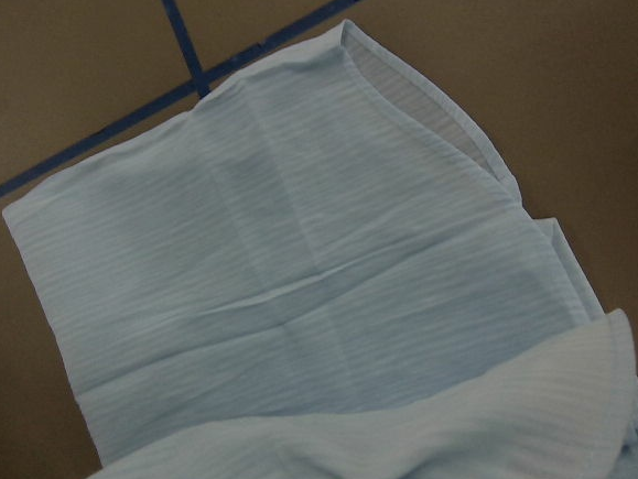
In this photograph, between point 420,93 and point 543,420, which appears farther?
point 420,93

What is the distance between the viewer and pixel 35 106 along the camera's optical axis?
41.5 centimetres

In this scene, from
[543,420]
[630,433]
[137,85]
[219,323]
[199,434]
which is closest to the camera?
[543,420]

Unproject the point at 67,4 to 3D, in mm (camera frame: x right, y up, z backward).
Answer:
(-202, 188, -406)

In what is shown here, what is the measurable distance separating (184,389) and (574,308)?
0.268 m

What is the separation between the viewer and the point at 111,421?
38.9 centimetres

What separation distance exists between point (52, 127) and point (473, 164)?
0.329m

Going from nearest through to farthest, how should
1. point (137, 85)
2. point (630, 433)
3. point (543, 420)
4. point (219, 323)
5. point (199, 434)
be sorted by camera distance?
point (543, 420) < point (199, 434) < point (630, 433) < point (219, 323) < point (137, 85)

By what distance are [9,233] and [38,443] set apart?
0.571 feet

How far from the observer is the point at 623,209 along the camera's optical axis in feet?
1.001

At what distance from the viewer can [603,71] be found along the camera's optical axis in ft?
1.009

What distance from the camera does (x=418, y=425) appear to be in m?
0.222

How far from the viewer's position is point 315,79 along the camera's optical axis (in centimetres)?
34.8

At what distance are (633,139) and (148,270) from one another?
1.104 feet

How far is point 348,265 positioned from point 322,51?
14.6cm

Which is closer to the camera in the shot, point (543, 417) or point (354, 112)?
point (543, 417)

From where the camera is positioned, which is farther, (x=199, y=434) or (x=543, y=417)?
(x=199, y=434)

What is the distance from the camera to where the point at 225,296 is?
0.368 meters

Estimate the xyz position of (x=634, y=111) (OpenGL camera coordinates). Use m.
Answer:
(0.186, 0.076, -0.303)

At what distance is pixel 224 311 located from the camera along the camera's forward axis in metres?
0.367

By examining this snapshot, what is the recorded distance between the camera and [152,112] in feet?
1.274

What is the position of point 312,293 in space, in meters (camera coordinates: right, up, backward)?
(-0.005, -0.037, -0.352)

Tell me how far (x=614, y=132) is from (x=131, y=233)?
1.100ft
